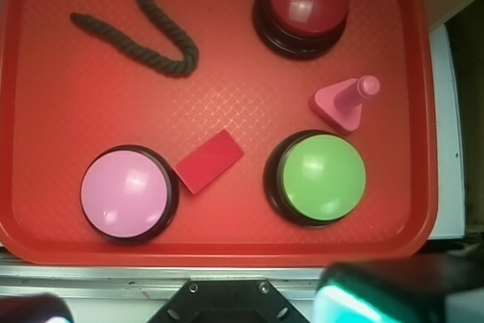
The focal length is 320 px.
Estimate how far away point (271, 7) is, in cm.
26.3
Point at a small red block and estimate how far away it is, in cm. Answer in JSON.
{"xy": [207, 161], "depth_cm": 27.6}
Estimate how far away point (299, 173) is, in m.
0.258
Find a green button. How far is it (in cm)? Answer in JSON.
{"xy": [323, 179], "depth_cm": 25.7}
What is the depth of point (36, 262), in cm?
27.1
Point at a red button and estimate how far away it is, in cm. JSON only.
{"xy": [306, 5], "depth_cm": 25.9}
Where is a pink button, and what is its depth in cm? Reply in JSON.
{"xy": [127, 194], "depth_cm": 24.6}
